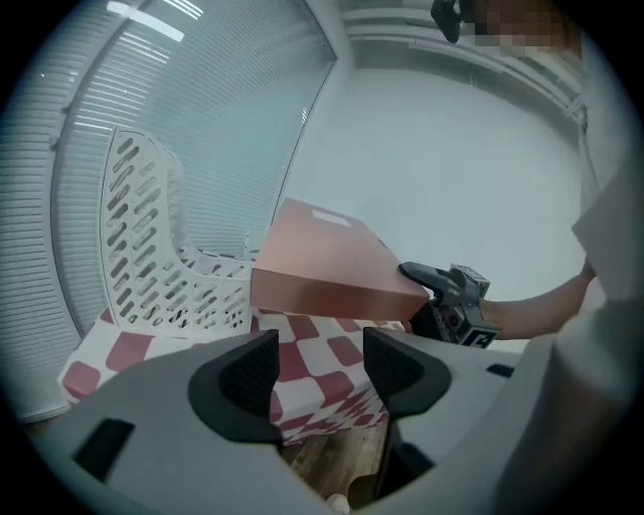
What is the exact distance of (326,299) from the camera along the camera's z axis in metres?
0.17

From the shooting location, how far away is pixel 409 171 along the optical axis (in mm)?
802

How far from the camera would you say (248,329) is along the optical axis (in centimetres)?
25.8

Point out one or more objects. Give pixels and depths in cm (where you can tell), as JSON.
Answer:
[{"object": "folder", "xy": [332, 277], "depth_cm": 17.1}, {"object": "file holder", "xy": [151, 251]}]

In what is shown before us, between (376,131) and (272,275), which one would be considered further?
(376,131)

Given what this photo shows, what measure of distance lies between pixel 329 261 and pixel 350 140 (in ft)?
3.71

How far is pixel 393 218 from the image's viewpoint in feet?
2.88

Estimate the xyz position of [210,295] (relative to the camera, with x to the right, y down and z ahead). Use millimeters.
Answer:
(-181, 62, 209)

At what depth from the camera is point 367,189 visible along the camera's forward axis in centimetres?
92.8

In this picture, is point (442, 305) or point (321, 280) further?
point (442, 305)

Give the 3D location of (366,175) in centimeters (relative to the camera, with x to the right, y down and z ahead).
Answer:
(28.7, -54.2, 91.8)

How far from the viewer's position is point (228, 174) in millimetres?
605

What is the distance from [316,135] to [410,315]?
4.246 ft

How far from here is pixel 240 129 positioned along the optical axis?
1.773ft

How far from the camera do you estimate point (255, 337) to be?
0.244 ft

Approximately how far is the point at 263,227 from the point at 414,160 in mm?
1068

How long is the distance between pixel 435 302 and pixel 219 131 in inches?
36.04

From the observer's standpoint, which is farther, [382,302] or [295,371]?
[295,371]
